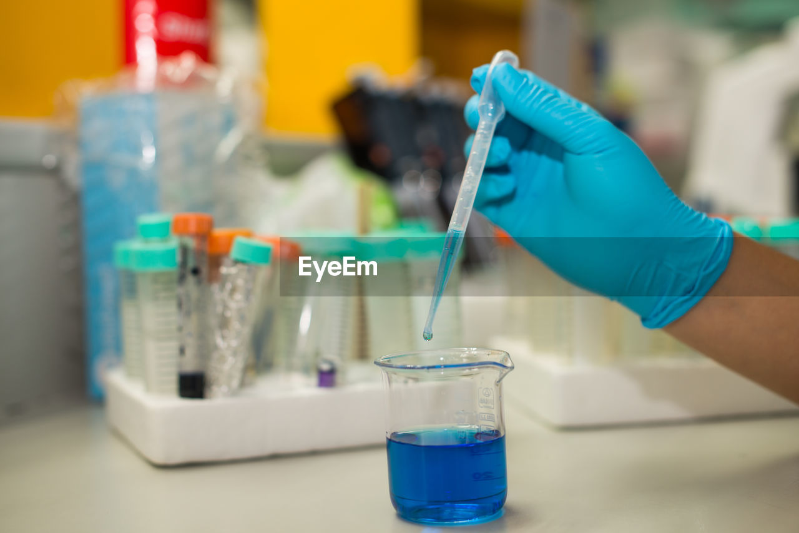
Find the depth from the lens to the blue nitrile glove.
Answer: 627mm
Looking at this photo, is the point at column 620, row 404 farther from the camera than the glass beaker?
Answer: yes
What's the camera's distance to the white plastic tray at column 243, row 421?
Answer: 641mm
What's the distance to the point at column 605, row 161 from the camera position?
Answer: 607mm
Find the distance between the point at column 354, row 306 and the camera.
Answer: 687mm
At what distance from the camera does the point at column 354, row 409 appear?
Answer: 662mm
